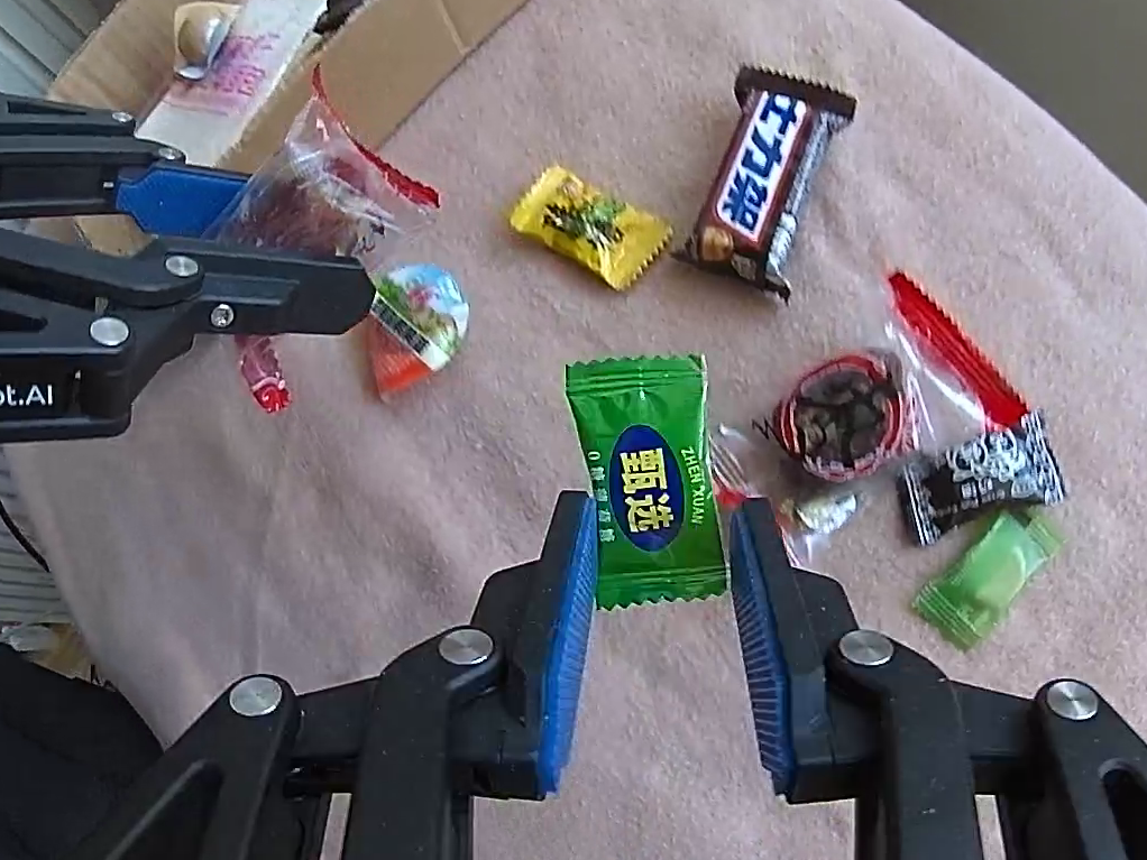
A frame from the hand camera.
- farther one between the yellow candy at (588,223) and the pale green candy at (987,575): yellow candy
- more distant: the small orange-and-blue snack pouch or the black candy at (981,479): small orange-and-blue snack pouch
